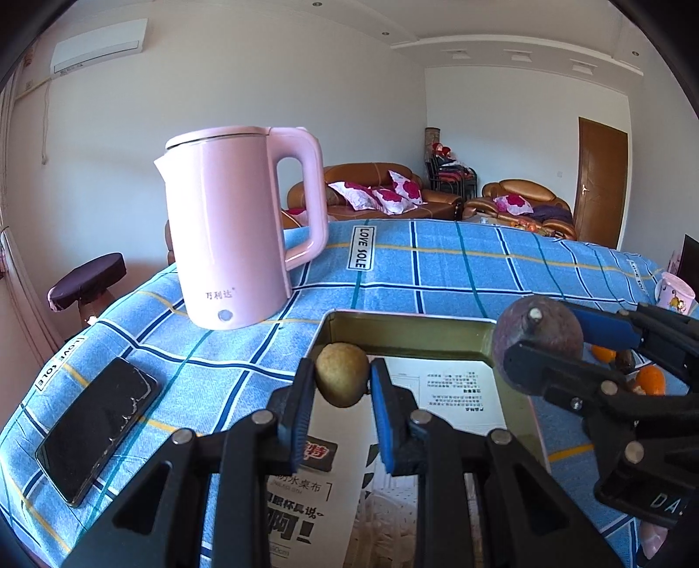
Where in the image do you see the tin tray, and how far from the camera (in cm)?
[406, 323], 21.6 cm

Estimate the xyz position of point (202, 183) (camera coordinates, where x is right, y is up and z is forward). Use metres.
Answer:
(-0.135, 0.111, 0.216)

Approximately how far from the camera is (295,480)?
0.13 metres

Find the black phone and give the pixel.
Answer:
[98,426]

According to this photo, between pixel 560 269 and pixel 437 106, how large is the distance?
15.140 feet

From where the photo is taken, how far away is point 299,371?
10.4 centimetres

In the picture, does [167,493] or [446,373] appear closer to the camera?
[167,493]

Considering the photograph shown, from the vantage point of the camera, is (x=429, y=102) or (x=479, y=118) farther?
(x=429, y=102)

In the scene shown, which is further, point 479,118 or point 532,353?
point 479,118

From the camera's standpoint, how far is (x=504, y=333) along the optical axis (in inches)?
3.94

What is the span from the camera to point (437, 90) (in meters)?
3.28

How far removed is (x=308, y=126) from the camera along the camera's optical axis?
90.09 inches

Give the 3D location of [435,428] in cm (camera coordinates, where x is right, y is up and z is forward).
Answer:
(2.8, -3.9, 7.1)

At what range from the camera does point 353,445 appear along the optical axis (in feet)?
0.52

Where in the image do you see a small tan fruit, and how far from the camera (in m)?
(342, 379), 0.105 m

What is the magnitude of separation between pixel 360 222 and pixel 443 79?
15.541ft

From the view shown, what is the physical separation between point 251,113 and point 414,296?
2.39 meters

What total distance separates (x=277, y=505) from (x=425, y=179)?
4.51 meters

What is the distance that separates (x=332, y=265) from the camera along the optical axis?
1.236 feet

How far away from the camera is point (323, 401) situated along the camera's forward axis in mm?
189
